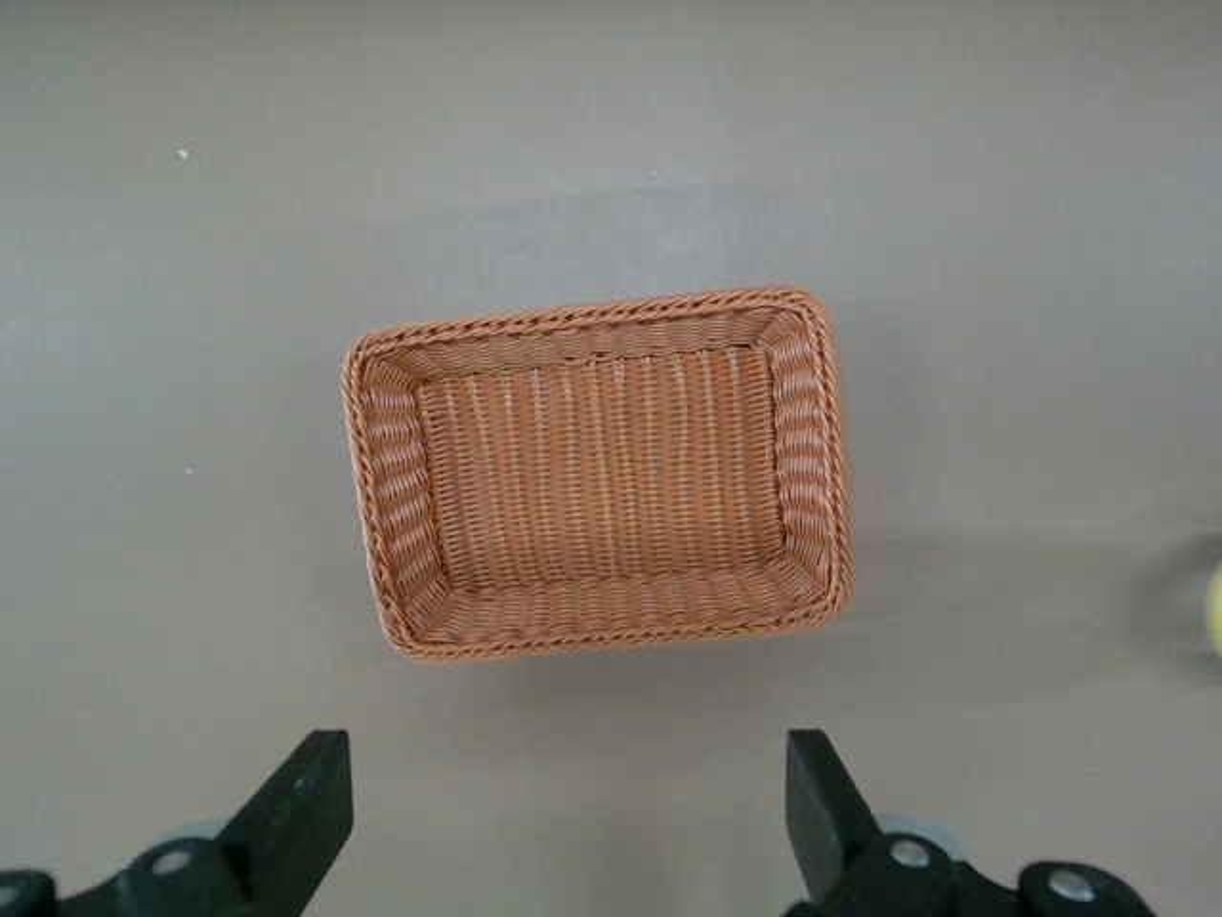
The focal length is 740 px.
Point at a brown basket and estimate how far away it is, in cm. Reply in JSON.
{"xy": [608, 472], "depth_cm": 57.9}
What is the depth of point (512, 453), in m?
0.578
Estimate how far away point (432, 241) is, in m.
0.562
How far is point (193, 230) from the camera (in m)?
0.564
